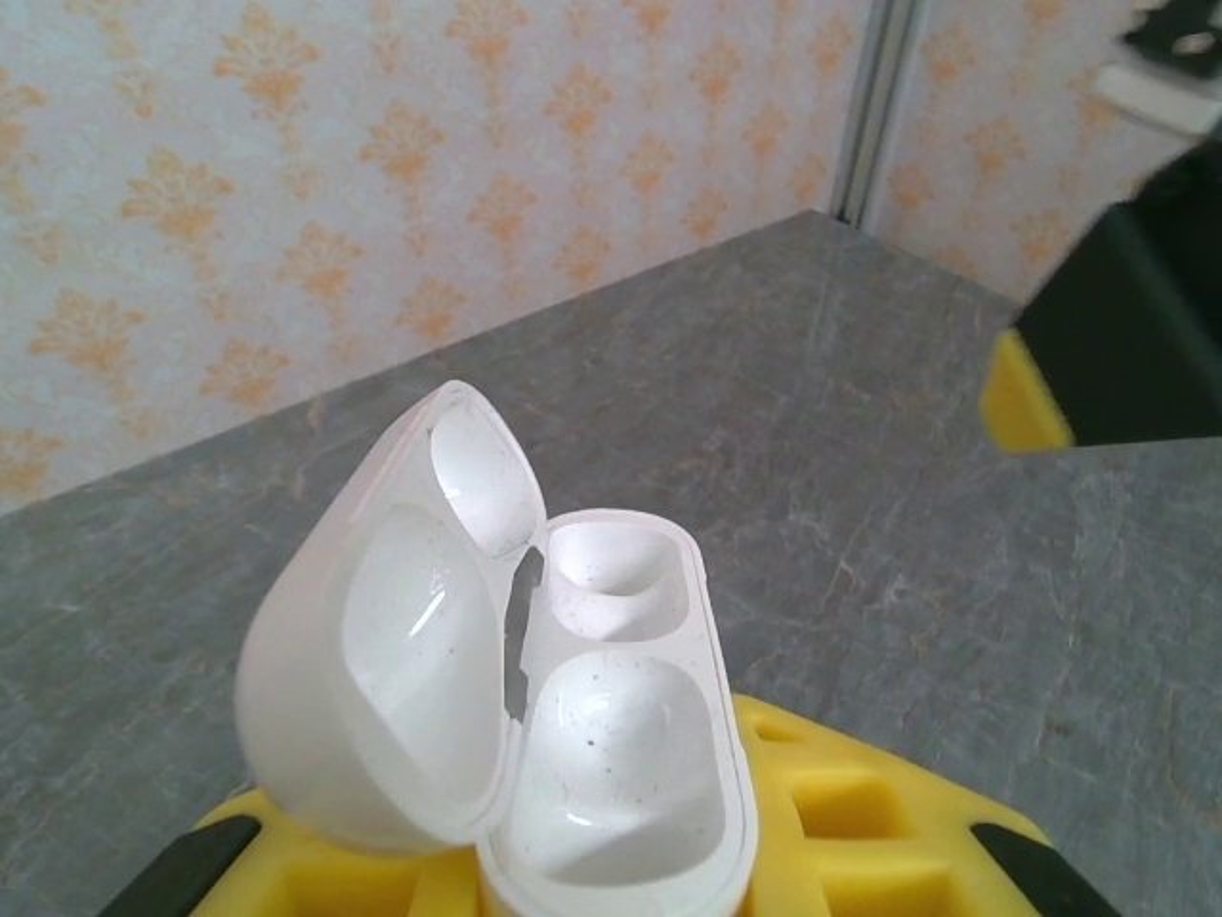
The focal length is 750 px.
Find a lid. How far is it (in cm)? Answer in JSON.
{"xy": [379, 705], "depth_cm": 5.2}
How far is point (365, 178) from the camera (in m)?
0.491
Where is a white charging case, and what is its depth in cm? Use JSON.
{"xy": [468, 669], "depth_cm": 6.4}
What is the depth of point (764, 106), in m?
0.678
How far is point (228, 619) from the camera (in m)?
0.407
